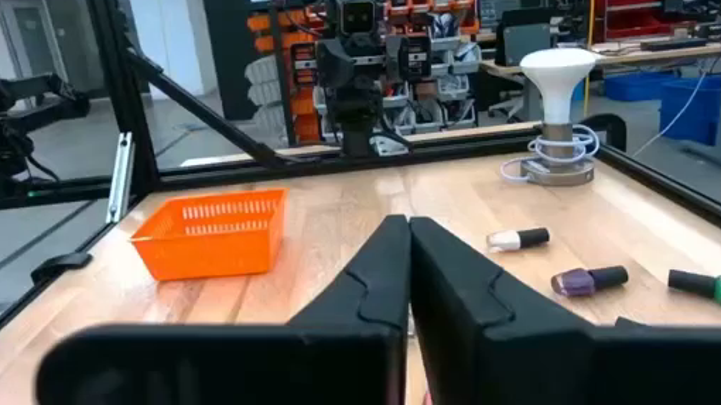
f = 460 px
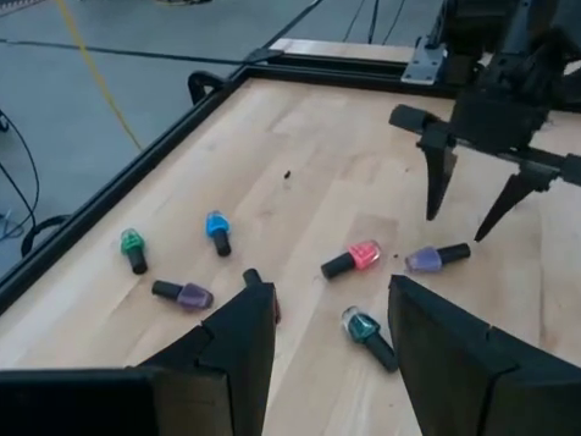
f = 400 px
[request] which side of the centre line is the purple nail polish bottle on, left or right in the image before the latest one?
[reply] Right
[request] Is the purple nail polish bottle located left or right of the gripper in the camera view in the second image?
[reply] Left
